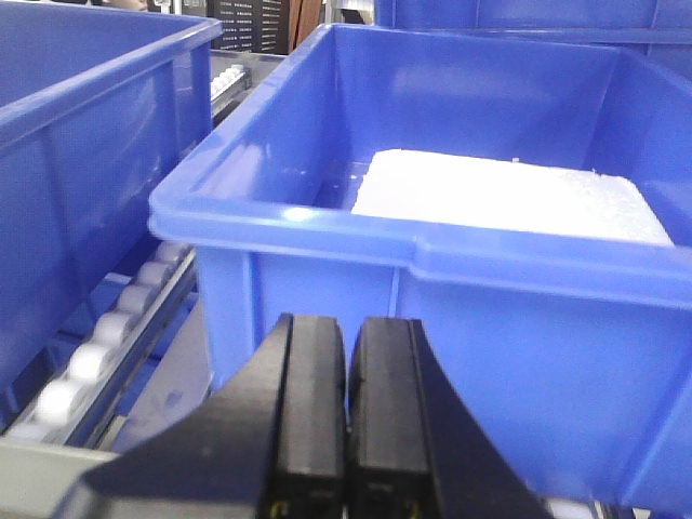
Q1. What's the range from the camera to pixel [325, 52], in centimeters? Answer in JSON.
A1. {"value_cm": 57.7}

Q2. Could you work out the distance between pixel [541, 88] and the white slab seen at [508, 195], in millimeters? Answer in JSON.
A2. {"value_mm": 231}

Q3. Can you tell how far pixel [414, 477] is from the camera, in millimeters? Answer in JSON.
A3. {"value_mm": 72}

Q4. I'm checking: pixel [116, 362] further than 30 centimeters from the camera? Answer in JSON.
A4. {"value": true}

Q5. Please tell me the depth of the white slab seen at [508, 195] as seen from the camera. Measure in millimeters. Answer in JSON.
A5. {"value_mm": 455}

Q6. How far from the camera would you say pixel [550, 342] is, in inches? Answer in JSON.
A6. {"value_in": 9.3}

